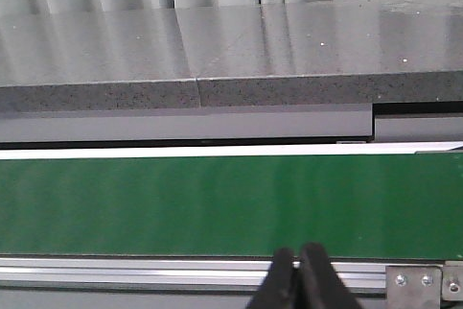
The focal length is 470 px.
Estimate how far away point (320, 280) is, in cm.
9.4
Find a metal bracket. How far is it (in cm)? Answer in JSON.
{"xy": [413, 286], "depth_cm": 28.8}
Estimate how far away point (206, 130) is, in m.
0.628
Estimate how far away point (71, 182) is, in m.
0.417
